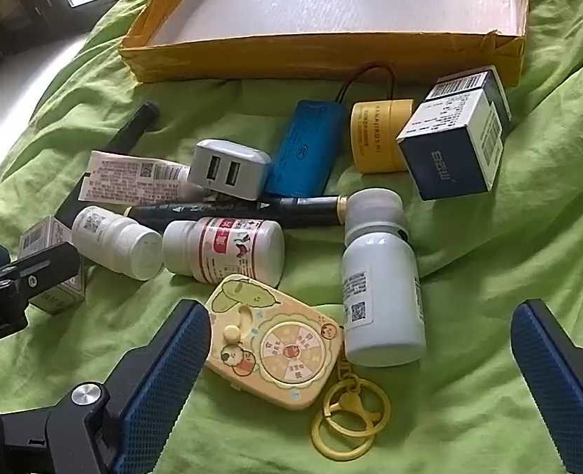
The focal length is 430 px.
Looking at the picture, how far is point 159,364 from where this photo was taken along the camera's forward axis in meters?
0.094

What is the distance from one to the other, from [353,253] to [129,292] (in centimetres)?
13.5

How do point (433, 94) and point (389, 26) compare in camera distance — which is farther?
point (389, 26)

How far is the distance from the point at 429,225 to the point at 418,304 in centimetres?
4.5

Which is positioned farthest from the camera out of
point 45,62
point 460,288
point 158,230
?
point 45,62

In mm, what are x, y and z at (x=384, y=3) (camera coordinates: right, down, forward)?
(67, -177, 286)

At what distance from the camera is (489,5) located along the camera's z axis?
0.822 ft

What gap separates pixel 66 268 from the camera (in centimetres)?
19.8

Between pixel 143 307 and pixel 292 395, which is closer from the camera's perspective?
pixel 292 395

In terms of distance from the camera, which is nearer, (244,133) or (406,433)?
(406,433)

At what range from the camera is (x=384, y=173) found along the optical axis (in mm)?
225

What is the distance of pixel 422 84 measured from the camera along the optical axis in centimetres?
23.7

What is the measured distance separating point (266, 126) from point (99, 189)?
4.90 inches

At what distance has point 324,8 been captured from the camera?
0.307 metres

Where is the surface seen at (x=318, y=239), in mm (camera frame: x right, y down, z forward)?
(14, 2, 227)

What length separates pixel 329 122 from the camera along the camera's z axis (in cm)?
24.2

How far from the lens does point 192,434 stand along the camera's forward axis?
17.6 cm

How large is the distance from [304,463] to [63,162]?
0.955 ft

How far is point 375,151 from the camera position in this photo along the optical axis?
21.3cm

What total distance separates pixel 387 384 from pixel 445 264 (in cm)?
6.3

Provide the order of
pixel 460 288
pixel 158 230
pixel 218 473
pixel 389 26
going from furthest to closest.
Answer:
pixel 389 26 → pixel 158 230 → pixel 460 288 → pixel 218 473

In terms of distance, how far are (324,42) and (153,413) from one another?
220 mm

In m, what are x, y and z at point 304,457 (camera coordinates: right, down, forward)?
(0.003, 0.093, 0.164)
